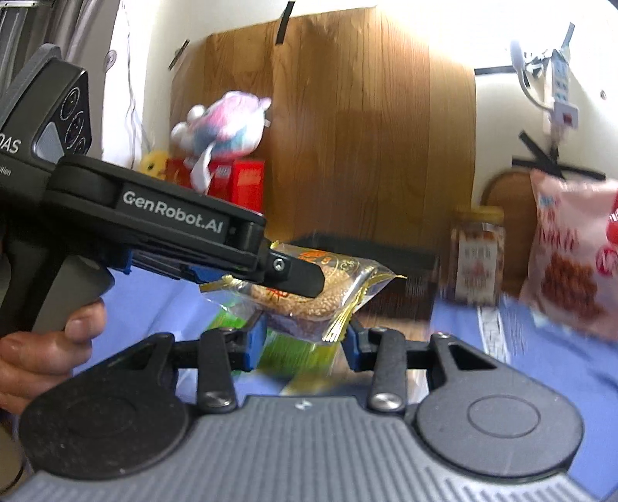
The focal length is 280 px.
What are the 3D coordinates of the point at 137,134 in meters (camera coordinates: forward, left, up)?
(0.759, 0.520, 0.361)

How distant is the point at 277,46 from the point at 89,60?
670mm

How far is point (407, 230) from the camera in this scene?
0.52 meters

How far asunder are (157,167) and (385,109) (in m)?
0.51

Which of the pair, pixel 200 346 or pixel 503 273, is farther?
pixel 503 273

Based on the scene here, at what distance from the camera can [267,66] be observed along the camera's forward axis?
546 millimetres

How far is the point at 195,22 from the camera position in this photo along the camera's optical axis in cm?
59.2

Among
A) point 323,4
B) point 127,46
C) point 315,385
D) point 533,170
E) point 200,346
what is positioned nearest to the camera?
point 200,346

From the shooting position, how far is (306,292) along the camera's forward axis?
137 millimetres

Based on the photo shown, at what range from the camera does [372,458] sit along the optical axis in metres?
0.04

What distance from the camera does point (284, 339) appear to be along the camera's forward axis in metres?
0.28

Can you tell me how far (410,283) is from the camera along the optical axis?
0.30m

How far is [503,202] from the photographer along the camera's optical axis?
416mm

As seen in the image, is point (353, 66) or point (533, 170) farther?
point (353, 66)

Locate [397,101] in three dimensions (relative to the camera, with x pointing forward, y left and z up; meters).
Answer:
(0.455, -0.176, 0.267)

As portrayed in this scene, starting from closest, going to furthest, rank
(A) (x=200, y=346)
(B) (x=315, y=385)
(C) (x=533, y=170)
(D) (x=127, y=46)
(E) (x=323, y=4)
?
(A) (x=200, y=346)
(B) (x=315, y=385)
(C) (x=533, y=170)
(E) (x=323, y=4)
(D) (x=127, y=46)

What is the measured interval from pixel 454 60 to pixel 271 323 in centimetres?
53.9

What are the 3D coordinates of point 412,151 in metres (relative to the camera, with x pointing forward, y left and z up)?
(0.472, -0.202, 0.176)

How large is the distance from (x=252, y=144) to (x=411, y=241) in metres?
0.36

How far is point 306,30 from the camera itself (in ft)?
1.60

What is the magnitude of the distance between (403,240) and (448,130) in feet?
0.74

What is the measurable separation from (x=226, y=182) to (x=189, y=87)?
0.37 m
